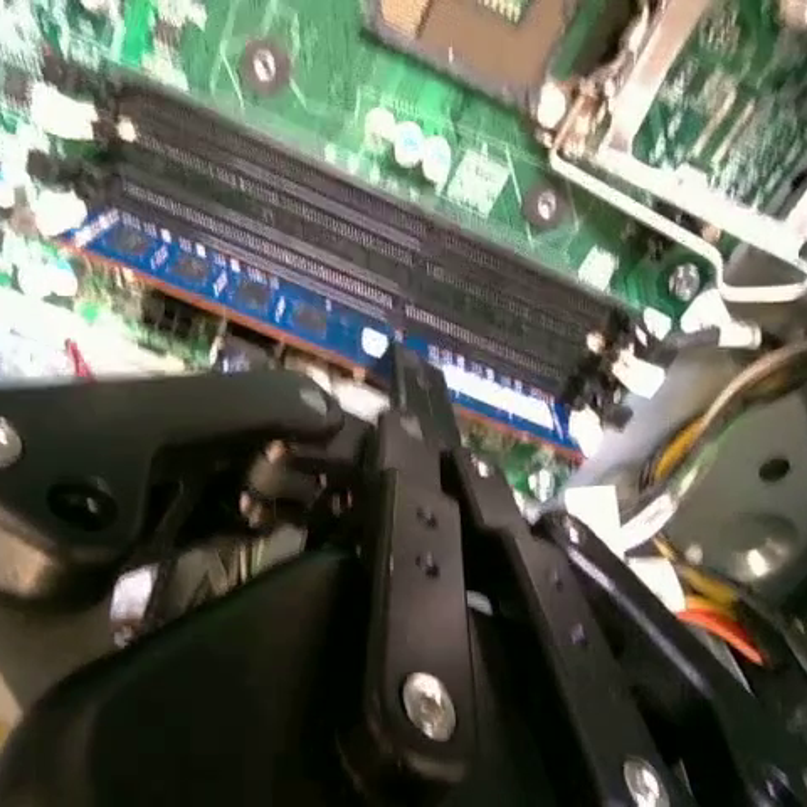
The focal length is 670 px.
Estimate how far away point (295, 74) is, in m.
0.15
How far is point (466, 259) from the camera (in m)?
0.17
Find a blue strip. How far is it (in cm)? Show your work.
Location: (337, 328)
Opposite edges: (85, 225), (565, 419)
Apparent span = sqrt((565 - 85)^2 + (419 - 225)^2) = 518 px
Real span: about 13.1 cm
Depth = focal length * real span / apparent span = 670 * 13.1 / 518 = 16.9 cm
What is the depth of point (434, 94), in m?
0.15
